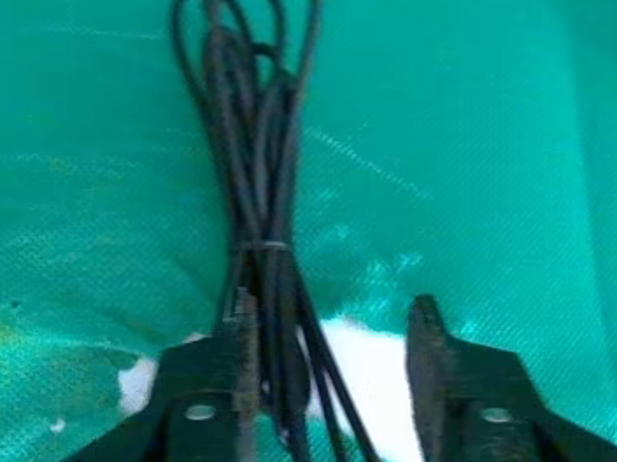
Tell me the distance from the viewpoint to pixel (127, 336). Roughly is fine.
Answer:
Pixel (127, 336) sits about 0.18 meters away.
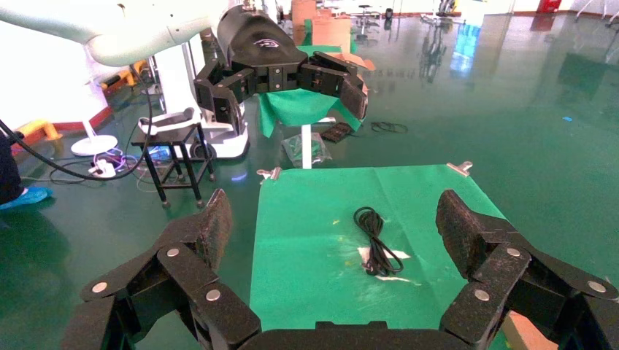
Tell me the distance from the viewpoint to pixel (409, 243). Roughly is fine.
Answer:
Pixel (409, 243) sits about 0.67 meters away.
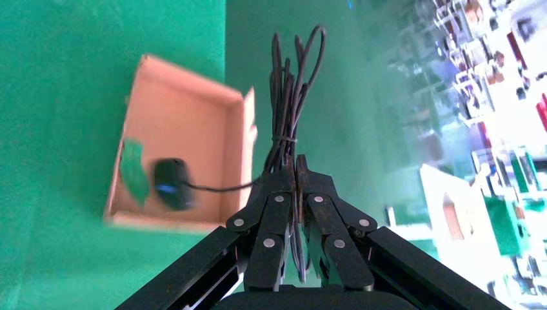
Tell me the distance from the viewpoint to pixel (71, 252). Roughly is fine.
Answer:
Pixel (71, 252) sits about 0.32 meters away.
